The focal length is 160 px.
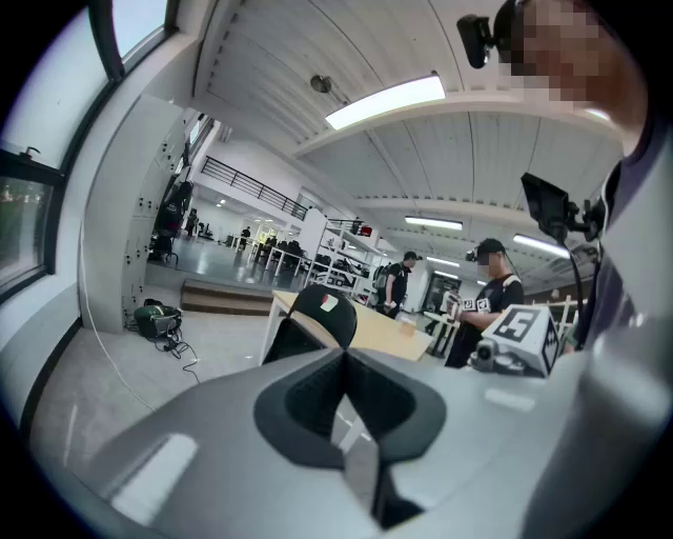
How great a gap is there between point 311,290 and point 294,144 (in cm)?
300.1

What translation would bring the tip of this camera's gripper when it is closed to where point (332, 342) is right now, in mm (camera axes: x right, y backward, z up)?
(-58, -579, -286)

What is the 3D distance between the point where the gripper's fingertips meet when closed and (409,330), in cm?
128.5

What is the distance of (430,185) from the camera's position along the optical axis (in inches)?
103.13

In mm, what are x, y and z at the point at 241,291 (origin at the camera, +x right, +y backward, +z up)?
(-1643, -2264, -348)

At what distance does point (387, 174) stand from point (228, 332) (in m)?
3.56

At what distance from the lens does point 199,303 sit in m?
1.55

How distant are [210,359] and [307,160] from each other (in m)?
3.50

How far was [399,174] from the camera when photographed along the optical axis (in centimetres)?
259.6

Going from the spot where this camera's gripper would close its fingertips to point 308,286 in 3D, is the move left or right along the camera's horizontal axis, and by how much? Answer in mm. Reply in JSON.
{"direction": "left", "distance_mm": 209}

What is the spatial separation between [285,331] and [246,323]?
53.55 inches

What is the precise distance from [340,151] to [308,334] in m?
3.00

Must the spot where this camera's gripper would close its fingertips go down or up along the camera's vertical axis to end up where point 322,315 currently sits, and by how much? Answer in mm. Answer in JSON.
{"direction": "down", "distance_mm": 173}

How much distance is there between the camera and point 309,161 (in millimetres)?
2843

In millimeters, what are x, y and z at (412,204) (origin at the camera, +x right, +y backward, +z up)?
(1553, -3238, 1459)

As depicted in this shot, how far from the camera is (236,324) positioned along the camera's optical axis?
166.5 centimetres

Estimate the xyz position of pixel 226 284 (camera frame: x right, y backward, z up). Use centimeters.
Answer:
(-191.0, -222.6, -25.0)

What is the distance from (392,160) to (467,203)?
5.708 ft

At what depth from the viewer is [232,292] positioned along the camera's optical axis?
2.11 metres

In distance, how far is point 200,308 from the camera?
154.2cm

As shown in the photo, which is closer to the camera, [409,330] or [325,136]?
[409,330]

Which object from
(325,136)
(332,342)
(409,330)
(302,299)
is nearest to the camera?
(332,342)

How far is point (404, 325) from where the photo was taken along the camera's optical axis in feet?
4.02

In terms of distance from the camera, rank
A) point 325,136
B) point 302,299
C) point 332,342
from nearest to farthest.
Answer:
point 332,342 → point 302,299 → point 325,136

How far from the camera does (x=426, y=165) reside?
7.172 feet
